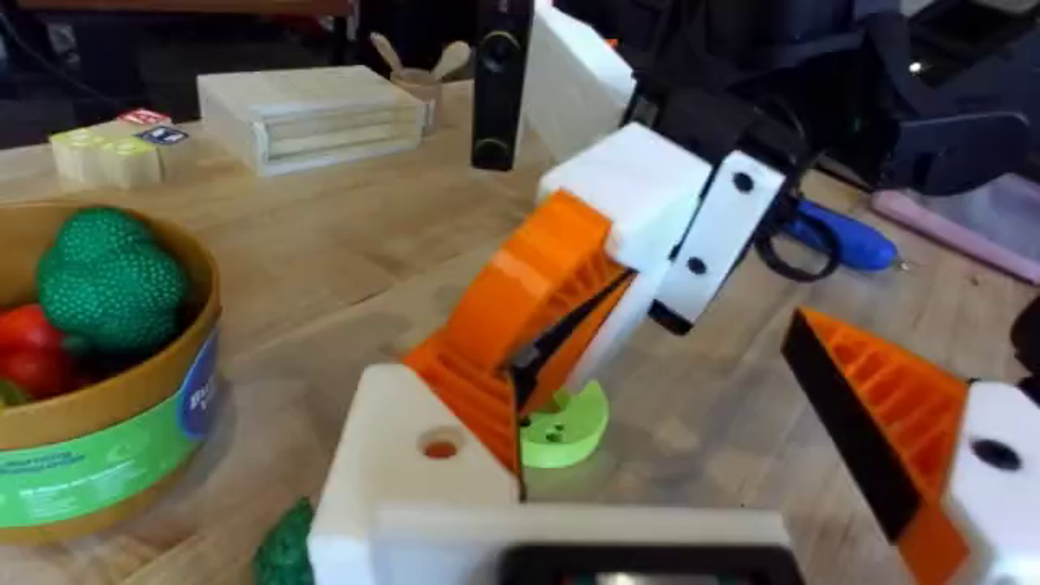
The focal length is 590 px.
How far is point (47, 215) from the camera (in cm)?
28.8
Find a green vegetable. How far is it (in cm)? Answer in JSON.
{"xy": [109, 277], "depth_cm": 26.2}
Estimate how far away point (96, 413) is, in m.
0.217
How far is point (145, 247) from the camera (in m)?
0.275
